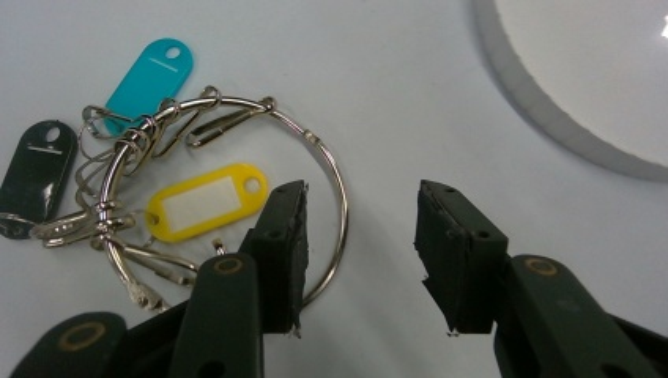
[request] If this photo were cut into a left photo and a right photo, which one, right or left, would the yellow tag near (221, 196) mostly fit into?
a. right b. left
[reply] b.
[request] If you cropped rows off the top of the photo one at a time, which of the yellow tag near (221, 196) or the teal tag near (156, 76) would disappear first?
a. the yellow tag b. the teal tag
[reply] b.
